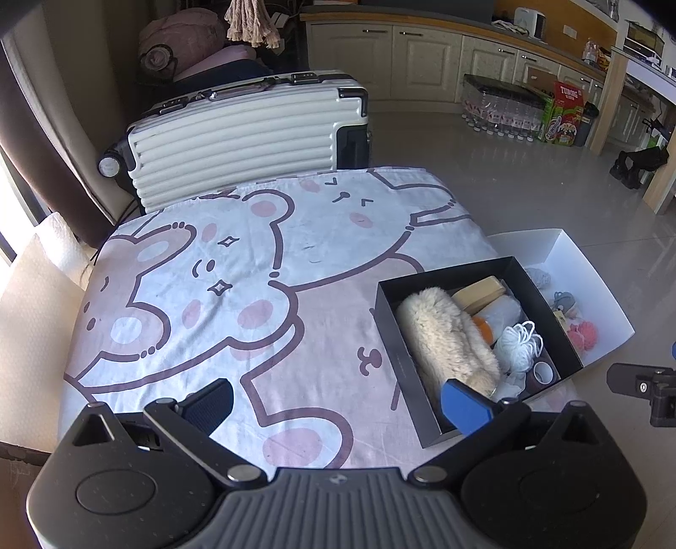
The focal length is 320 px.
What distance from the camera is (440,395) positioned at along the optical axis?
28.6cm

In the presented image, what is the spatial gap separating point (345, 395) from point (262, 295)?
18.0 centimetres

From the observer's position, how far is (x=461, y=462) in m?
0.063

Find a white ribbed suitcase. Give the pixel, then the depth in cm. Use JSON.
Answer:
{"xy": [249, 135], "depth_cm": 50.6}

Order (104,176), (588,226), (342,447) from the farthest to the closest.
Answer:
(588,226) → (104,176) → (342,447)

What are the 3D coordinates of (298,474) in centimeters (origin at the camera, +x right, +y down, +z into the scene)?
(-0.8, 3.5, 6.0)

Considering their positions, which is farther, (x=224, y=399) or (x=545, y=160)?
(x=545, y=160)

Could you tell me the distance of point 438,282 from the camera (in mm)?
371

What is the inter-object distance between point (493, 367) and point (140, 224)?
25.79 inches

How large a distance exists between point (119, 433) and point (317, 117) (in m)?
0.589

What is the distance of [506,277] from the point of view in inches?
15.45

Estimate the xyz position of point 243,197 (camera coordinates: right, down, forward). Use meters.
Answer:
(-0.179, -0.212, 0.558)

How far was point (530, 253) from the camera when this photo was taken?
64.2cm

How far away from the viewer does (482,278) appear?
0.392m

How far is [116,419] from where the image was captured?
0.239 ft

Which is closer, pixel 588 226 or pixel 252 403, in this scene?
pixel 252 403

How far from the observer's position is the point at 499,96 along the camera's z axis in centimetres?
101.5

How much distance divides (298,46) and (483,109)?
838mm
